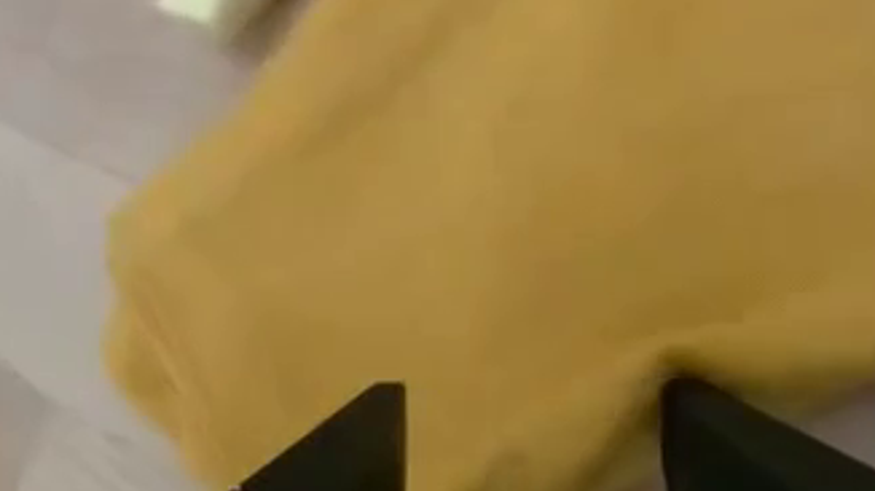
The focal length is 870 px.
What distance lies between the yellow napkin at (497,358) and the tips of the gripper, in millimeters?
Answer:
The separation between the fingertips and the yellow napkin at (497,358) measures 28 millimeters.
